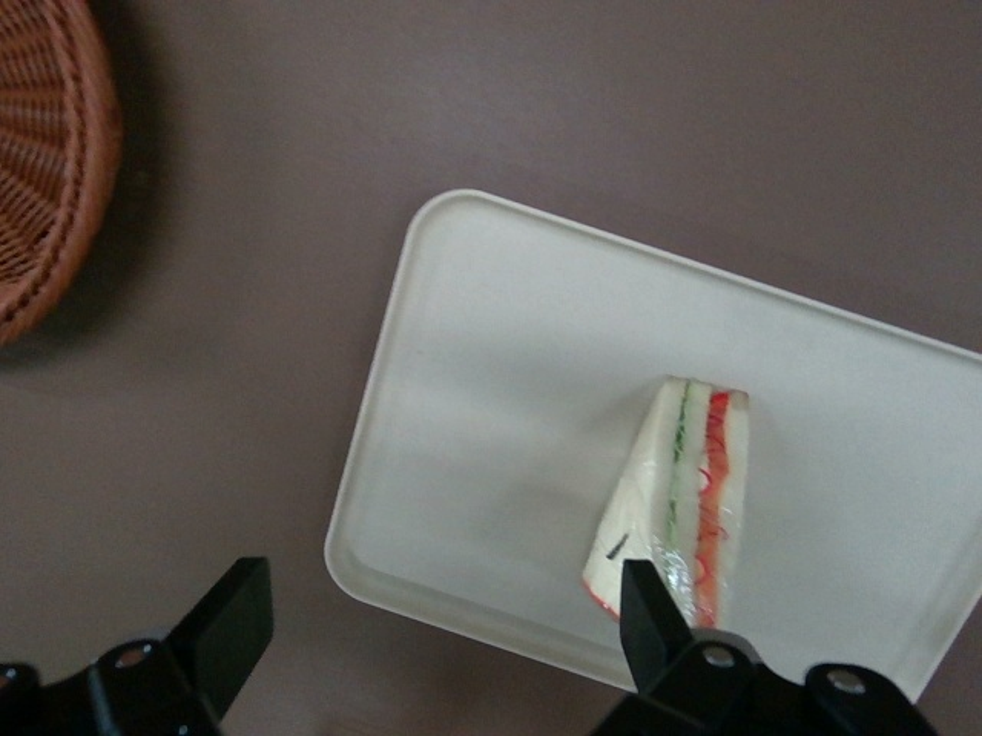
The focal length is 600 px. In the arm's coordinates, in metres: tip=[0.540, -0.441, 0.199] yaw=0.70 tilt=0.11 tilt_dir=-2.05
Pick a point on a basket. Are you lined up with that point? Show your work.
Basket: pixel (46, 169)
Spot straight below the gripper: (506, 397)
Offset right in the image ≈ -0.259 m
Offset up in the image ≈ 0.132 m
Image right, in the arm's axes = (cos(yaw), sin(yaw)) = (cos(0.70), sin(0.70)) = (0.765, 0.644)
Image up, in the arm's axes = (-sin(yaw), cos(yaw)) = (-0.644, 0.765)
Move = offset right * image right + offset up * image up = -0.259 * (0.765, 0.644) + 0.132 * (-0.644, 0.765) = (-0.283, -0.066) m
Target = tip + move = (0.540, -0.441) + (-0.283, -0.066) = (0.257, -0.507) m
Distance to move = sqrt((-0.283)^2 + (-0.066)^2) = 0.291 m
Lined up (within 0.02 m)? 0.291 >= 0.02, so no
